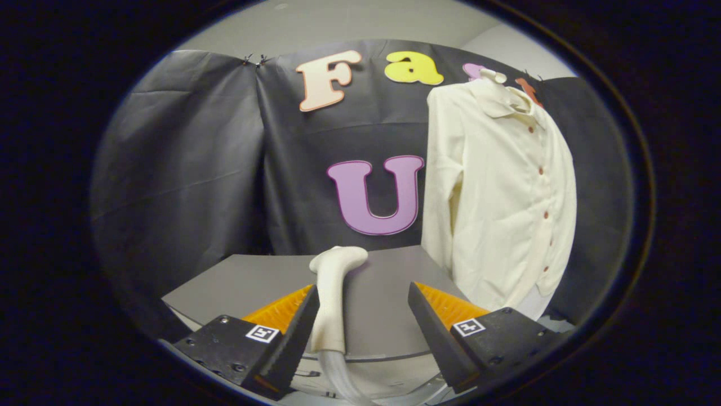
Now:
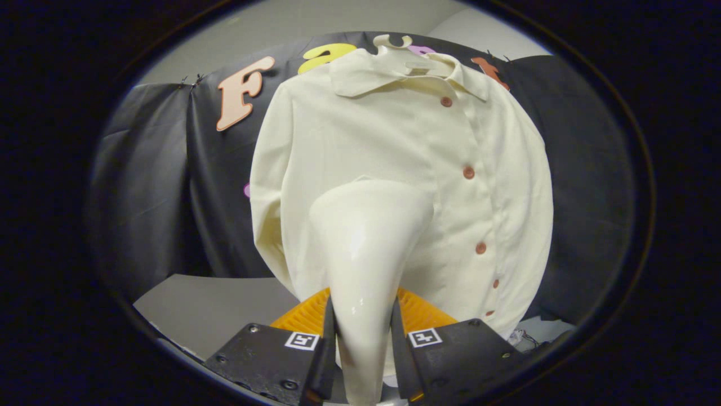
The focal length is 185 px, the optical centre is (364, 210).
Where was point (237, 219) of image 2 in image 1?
[314, 199]
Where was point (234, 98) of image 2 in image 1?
[320, 83]
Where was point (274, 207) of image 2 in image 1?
[456, 175]
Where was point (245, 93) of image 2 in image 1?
[334, 81]
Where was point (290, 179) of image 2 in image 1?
[469, 159]
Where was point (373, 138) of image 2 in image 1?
[506, 145]
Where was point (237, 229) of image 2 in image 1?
[312, 209]
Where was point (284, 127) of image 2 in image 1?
[458, 124]
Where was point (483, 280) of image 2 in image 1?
[545, 235]
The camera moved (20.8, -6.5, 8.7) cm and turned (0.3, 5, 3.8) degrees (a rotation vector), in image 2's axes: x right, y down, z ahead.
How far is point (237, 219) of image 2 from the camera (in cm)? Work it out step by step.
In image 1: (314, 199)
Lens distortion: too large to triangulate
Depth by eye ≈ 54.1 cm
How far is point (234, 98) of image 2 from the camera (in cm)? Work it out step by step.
In image 1: (320, 83)
Lens distortion: too large to triangulate
Depth by eye ≈ 40.6 cm
